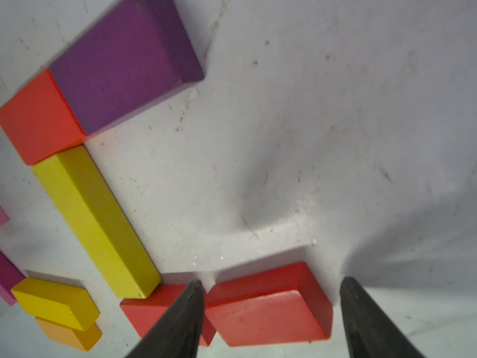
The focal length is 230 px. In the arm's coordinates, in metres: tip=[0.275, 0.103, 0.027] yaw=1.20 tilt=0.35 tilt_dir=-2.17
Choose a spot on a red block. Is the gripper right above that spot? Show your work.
Red block: at (273, 306)
Going straight down, the gripper lands at: (277, 276)
Error right in the image ≈ 0.000 m
Error up in the image ≈ -0.011 m
Image right, in the arm's axes = (cos(yaw), sin(yaw)) = (cos(1.20), sin(1.20)) = (0.362, 0.932)
Image up, in the arm's axes = (-sin(yaw), cos(yaw)) = (-0.932, 0.362)
Move = error right · image right + error up · image up = 0.000 · (0.362, 0.932) + (-0.011) · (-0.932, 0.362) = (0.010, -0.004) m
Goal = tip + move = (0.275, 0.103) + (0.010, -0.004) = (0.285, 0.099) m
Length of the move = √(0.010² + (-0.004)²) = 0.011 m
Lined up (within 0.02 m)? 0.011 < 0.02, so yes
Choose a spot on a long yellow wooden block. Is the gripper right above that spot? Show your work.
Long yellow wooden block: at (70, 178)
Going straight down, the gripper lands at: (277, 276)
Error right in the image ≈ -0.108 m
Error up in the image ≈ 0.032 m
Image right, in the arm's axes = (cos(yaw), sin(yaw)) = (cos(1.20), sin(1.20)) = (0.362, 0.932)
Image up, in the arm's axes = (-sin(yaw), cos(yaw)) = (-0.932, 0.362)
Move = error right · image right + error up · image up = -0.108 · (0.362, 0.932) + 0.032 · (-0.932, 0.362) = (-0.069, -0.089) m
Goal = tip + move = (0.275, 0.103) + (-0.069, -0.089) = (0.206, 0.014) m
Length of the move = √((-0.069)² + (-0.089)²) = 0.113 m
Lined up (within 0.02 m)? 0.113 ≥ 0.02, so no
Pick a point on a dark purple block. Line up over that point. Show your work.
Dark purple block: at (131, 62)
Going straight down, the gripper lands at: (277, 276)
Error right in the image ≈ -0.051 m
Error up in the image ≈ 0.083 m
Image right, in the arm's axes = (cos(yaw), sin(yaw)) = (cos(1.20), sin(1.20)) = (0.362, 0.932)
Image up, in the arm's axes = (-sin(yaw), cos(yaw)) = (-0.932, 0.362)
Move = error right · image right + error up · image up = -0.051 · (0.362, 0.932) + 0.083 · (-0.932, 0.362) = (-0.096, -0.017) m
Goal = tip + move = (0.275, 0.103) + (-0.096, -0.017) = (0.179, 0.086) m
Length of the move = √((-0.096)² + (-0.017)²) = 0.097 m
Lined up before the move (within 0.02 m)? 0.097 ≥ 0.02, so no
